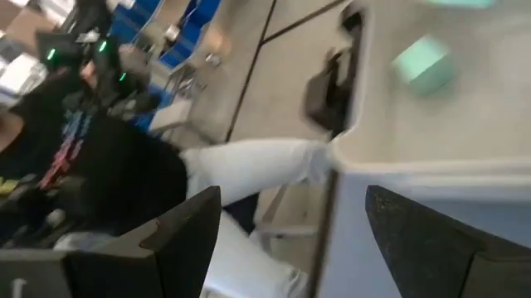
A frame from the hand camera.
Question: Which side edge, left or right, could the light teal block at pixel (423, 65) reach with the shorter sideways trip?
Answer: Right.

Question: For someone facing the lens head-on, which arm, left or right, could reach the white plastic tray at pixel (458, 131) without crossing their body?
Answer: Left.

